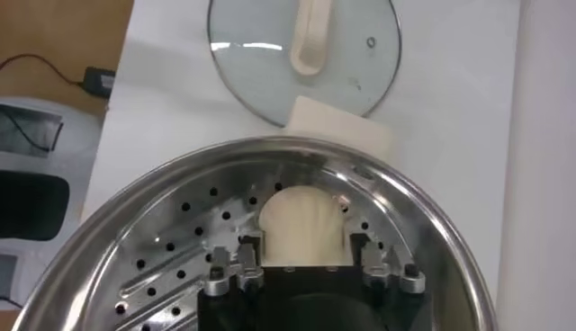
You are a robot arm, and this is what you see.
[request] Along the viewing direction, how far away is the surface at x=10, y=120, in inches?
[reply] Around 32.5 in
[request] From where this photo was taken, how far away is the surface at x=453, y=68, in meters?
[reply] Around 0.466 m
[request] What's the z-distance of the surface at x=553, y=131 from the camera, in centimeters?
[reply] Around 43.9 cm
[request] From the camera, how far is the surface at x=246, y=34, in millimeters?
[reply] Around 413 mm
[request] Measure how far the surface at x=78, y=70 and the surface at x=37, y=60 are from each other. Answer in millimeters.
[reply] Around 135 mm
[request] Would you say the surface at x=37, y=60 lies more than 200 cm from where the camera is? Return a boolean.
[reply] False
